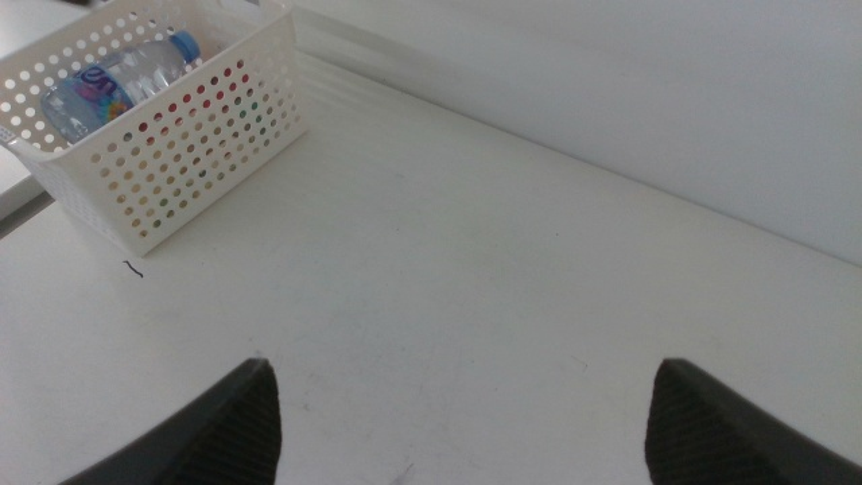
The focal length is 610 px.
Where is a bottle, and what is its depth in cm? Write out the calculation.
Pixel: (136, 72)
Opposite edges: (51, 122), (191, 37)
Apparent size = √((191 − 51)² + (122 − 37)²) = 164 px
Real size ≈ 16.4 cm
Depth = focal length × real size / apparent size = 610 × 16.4 / 164 = 61.0 cm
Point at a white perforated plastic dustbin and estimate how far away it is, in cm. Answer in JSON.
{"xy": [151, 169], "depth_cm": 52.4}
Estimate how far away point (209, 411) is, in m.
0.094
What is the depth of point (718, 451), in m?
0.092
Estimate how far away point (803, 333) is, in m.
0.483
